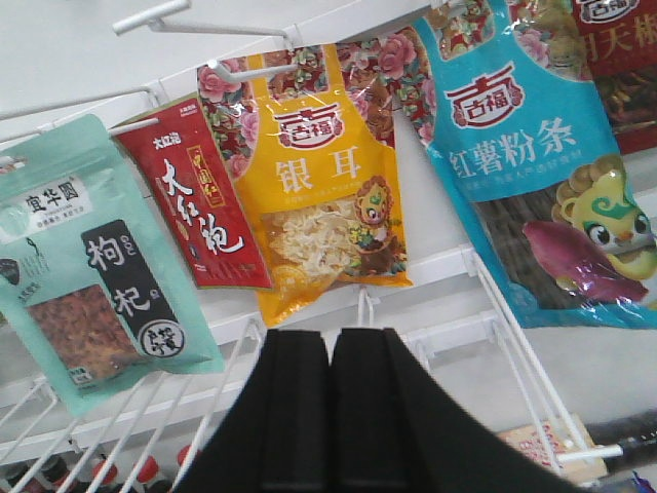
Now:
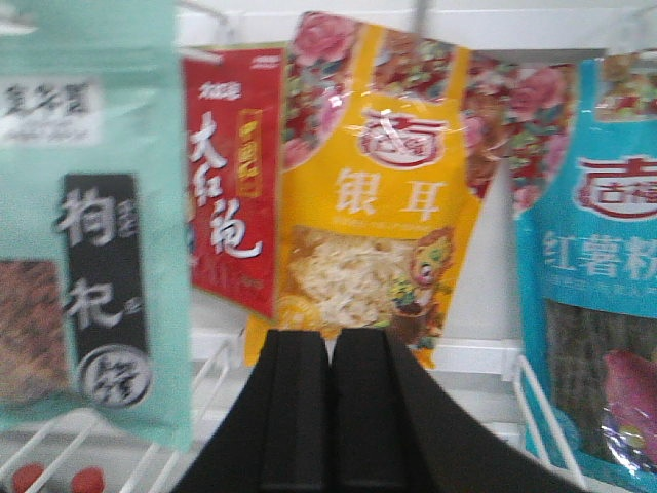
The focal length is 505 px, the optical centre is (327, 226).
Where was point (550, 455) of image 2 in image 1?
[521, 321]
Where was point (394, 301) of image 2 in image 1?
[357, 244]
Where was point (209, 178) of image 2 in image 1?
[187, 204]
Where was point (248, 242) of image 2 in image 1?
[233, 239]
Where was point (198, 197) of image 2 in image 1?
[186, 220]
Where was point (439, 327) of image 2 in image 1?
[404, 252]
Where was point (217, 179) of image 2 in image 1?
[192, 203]
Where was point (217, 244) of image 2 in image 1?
[213, 249]
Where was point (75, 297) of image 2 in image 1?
[118, 300]
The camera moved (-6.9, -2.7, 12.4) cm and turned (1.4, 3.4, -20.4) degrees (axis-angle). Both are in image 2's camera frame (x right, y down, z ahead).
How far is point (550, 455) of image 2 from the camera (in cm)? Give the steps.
Same point in image 1: (521, 321)
Lens distortion: small
Without the rotation = (521, 321) rotated by (-1.4, -3.4, 20.4) degrees = (443, 388)
Shift in x = 443 - 550 = -107 px
Pixels from centre = 443 - 327 = 116 px
Depth = (focal length * move right - pixels from centre * move ahead) / shift = (505 * (-6.9) - 116 * 12.4) / (-107) = (-3484.5 - 1438.4) / (-107) = -4922.9 / (-107) = 46.0 cm
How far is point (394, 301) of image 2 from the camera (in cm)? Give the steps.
Same point in image 1: (357, 244)
Lens distortion: small
Without the rotation = (357, 244) rotated by (-1.4, -3.4, 20.4) degrees = (317, 260)
Shift in x = 317 - 394 = -77 px
Pixels from centre = 317 - 327 = -10 px
Depth = (focal length * move right - pixels from centre * move ahead) / shift = (505 * (-6.9) - (-10) * 12.4) / (-77) = (-3484.5 - (-124)) / (-77) = -3360.5 / (-77) = 43.6 cm
